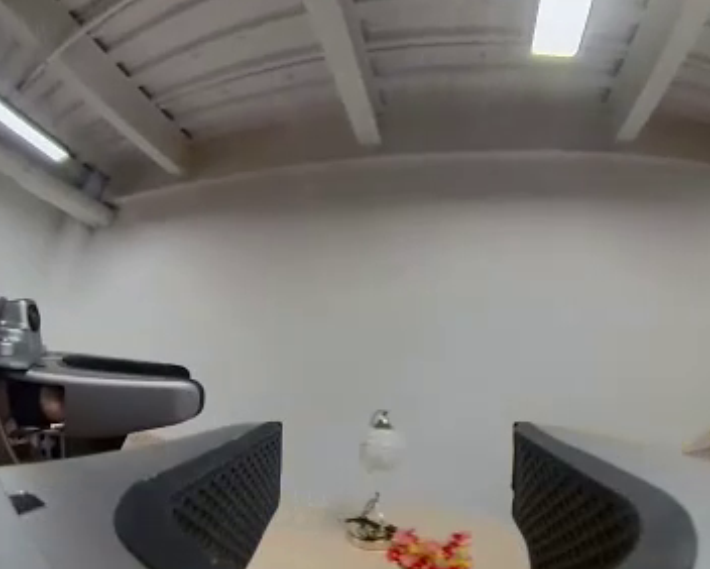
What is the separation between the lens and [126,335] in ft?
7.585

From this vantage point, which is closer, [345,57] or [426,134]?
[345,57]

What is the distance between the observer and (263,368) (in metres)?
1.885

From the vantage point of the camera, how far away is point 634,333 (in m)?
1.300

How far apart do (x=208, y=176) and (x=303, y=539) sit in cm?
246.3

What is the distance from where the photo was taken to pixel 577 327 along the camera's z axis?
1.417m

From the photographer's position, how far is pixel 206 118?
7.235 feet

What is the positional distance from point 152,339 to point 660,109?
13.877ft

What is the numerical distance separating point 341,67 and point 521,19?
1.039 meters

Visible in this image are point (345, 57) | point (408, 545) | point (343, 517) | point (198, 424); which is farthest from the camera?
point (198, 424)

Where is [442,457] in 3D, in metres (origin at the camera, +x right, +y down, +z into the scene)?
(0.444, 0.922, 1.472)

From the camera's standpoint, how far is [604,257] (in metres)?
1.458

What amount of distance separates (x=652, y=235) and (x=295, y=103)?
2.616 metres

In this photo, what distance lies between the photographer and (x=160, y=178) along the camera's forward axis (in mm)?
2538

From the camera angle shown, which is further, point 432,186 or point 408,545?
point 432,186

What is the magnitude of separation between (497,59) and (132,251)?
10.738 ft

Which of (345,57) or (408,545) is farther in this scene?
(345,57)

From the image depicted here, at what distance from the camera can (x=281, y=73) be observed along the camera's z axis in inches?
70.17

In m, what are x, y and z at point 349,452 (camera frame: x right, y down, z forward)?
(-0.044, 0.940, 1.612)

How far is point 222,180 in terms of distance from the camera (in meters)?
2.309

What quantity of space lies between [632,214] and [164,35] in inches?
126.26

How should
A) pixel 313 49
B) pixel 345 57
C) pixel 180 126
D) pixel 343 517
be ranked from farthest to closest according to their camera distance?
pixel 180 126 > pixel 313 49 > pixel 345 57 > pixel 343 517

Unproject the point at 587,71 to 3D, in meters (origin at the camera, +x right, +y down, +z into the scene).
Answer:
(1.450, -1.358, 1.354)
